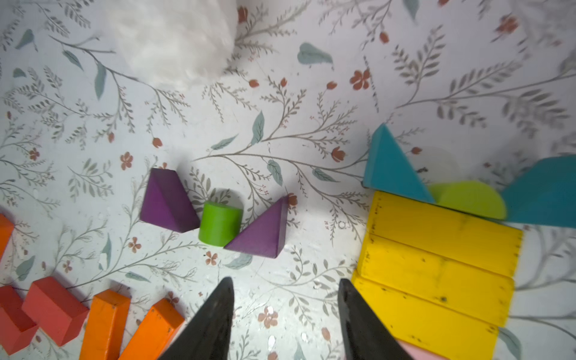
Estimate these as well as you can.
Question: How far does the TCP still need to travel forward to reach the level of the orange bar located at x=109, y=309? (in cm) Round it. Don't use digits.
Answer: Five centimetres.

Question: Tell me how much farther the gripper must advance to line up with the purple triangle located at x=261, y=239. (in cm) Round it. Don't use digits.
Answer: Five centimetres.

Question: Where does the purple triangle located at x=261, y=239 sit, left or right, with respect to the gripper?
Answer: Left.

Question: Is the yellow block located at x=441, y=330 less than 20 centimetres from the gripper's fingertips?
Answer: Yes.

Question: Which horizontal and vertical shift centers the end effector on the orange bar located at x=109, y=309? (in cm) Round it. Don't use digits.
Answer: Sixteen centimetres left; ten centimetres down.

